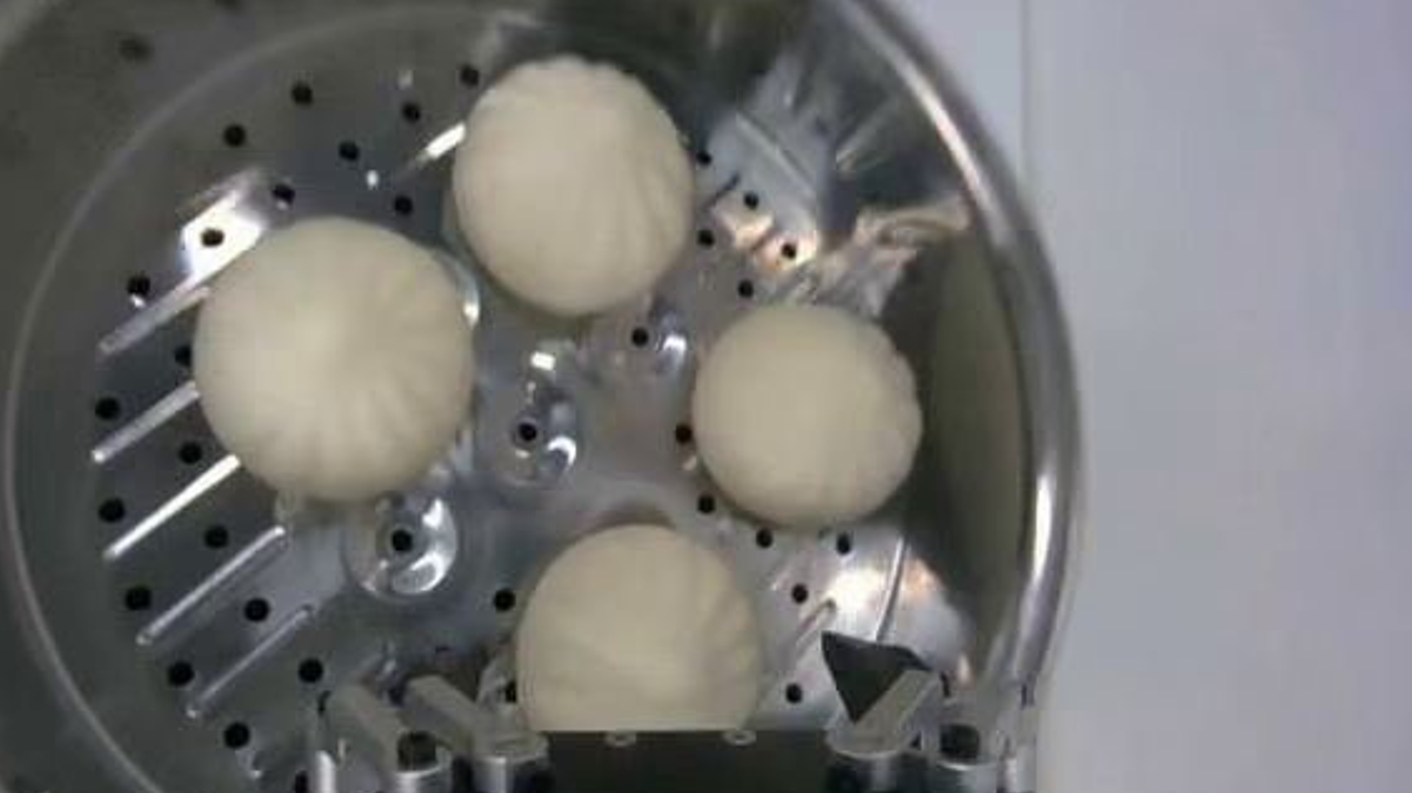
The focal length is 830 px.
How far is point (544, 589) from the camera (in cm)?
25.5
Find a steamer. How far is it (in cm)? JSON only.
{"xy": [88, 291], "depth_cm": 22.9}
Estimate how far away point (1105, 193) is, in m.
0.520
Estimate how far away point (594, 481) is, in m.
0.271
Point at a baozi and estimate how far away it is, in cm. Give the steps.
Pixel: (329, 358)
Endpoints: (332, 216), (332, 501)
Apparent span = 501 - 216 = 285 px
Actual span ≈ 7.6 cm
Depth = focal length * actual span / apparent span = 830 * 7.6 / 285 = 22.1 cm
